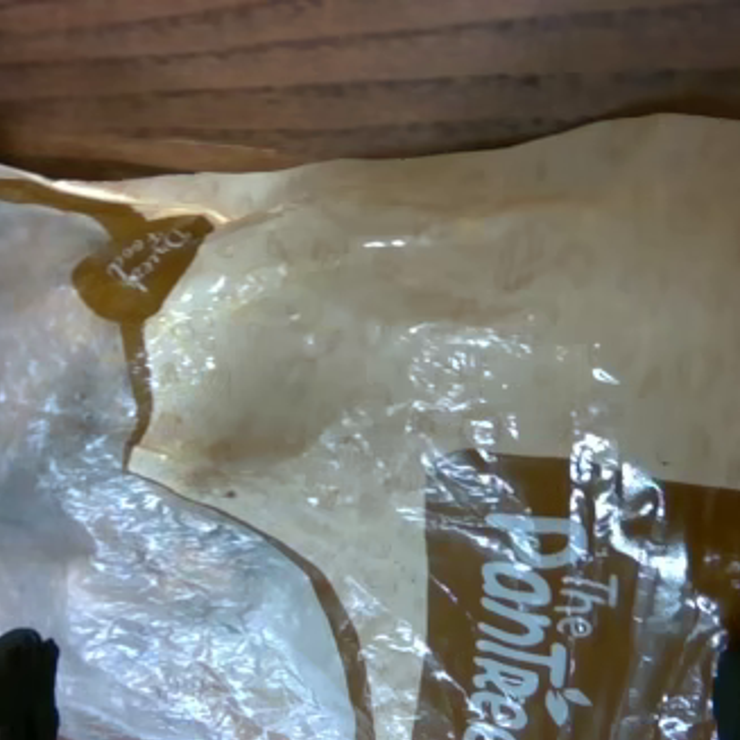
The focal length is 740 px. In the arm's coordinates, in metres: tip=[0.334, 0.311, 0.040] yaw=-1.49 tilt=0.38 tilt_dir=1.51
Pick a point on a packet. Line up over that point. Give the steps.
Packet: at (383, 440)
Spot straight below the gripper: (453, 585)
Offset right in the image ~ -0.011 m
Offset up in the image ~ 0.022 m
Image right, in the arm's axes = (cos(yaw), sin(yaw)) = (cos(-1.49), sin(-1.49)) = (0.081, -0.997)
Image up, in the arm's axes = (-sin(yaw), cos(yaw)) = (0.997, 0.081)
Move = offset right * image right + offset up * image up = -0.011 * (0.081, -0.997) + 0.022 * (0.997, 0.081) = (0.021, 0.013) m
Goal = tip + move = (0.334, 0.311) + (0.021, 0.013) = (0.355, 0.324) m
Length of the move = sqrt(0.021**2 + 0.013**2) = 0.025 m
Already lined up (within 0.02 m)? 0.025 >= 0.02, so no
